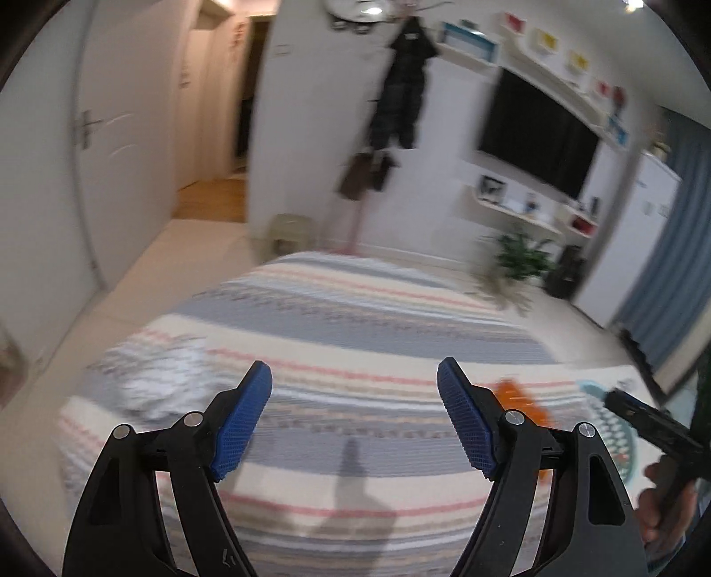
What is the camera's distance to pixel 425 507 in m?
0.158

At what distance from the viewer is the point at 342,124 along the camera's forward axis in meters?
1.375

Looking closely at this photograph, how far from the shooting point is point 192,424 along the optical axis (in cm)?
6.4

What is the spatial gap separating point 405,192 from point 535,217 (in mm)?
1069

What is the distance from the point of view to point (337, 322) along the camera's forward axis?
290 millimetres

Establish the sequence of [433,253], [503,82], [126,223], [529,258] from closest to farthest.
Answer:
1. [503,82]
2. [126,223]
3. [529,258]
4. [433,253]

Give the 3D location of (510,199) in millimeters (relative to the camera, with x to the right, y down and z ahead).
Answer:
(1123, -686, 1669)

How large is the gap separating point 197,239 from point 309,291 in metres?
1.758

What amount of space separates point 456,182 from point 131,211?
7.037 feet

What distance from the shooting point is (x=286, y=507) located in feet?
0.470

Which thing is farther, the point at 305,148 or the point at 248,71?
the point at 248,71

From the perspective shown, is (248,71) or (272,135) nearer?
(272,135)

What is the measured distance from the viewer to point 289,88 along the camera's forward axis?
3.974ft

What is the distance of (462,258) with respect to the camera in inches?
77.70

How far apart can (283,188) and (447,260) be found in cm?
127.4

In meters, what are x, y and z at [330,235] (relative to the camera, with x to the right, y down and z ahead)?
(-0.172, -0.399, 1.832)

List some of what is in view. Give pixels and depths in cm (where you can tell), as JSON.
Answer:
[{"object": "orange packet", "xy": [519, 399], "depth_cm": 24.5}, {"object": "striped cover", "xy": [355, 319], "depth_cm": 29.9}, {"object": "wall-mounted screen", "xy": [537, 133], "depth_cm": 129.0}, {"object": "pale blue basket", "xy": [622, 426]}, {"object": "hanging coat", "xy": [405, 84], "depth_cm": 89.9}]

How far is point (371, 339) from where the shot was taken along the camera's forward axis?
11.13 inches
